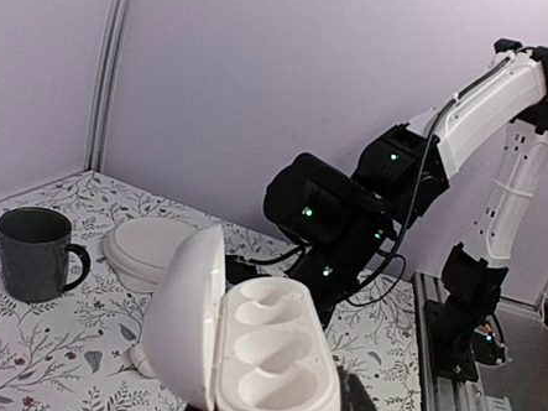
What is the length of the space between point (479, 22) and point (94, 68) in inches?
29.95

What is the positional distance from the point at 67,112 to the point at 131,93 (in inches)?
5.74

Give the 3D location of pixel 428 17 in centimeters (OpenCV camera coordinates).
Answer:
(27.0, -32.4, 65.1)

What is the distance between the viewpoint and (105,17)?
2.522ft

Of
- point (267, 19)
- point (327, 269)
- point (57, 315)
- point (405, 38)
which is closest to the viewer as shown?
point (327, 269)

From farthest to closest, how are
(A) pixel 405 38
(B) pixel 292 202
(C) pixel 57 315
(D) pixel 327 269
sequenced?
(A) pixel 405 38 → (C) pixel 57 315 → (D) pixel 327 269 → (B) pixel 292 202

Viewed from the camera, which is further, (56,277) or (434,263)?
(434,263)

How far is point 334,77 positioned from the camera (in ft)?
2.385

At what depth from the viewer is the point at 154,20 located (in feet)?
2.572

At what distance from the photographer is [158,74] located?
2.670 feet

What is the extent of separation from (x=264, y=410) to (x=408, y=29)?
2.393 feet

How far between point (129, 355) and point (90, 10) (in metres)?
0.652

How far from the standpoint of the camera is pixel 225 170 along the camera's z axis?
32.73 inches

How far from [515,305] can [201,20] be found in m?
0.844

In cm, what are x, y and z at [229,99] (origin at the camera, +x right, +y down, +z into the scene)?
(-8.6, -20.2, 79.0)

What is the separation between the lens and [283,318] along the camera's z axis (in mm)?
93

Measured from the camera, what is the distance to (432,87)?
68.5cm

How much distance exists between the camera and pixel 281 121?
0.776m

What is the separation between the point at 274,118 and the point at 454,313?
1.534 ft

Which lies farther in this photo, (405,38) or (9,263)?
(405,38)

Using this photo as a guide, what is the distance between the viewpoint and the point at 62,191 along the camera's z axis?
0.731 metres

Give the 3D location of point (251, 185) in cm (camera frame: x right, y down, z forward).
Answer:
(-4.4, -4.0, 82.5)

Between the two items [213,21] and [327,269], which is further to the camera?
[213,21]
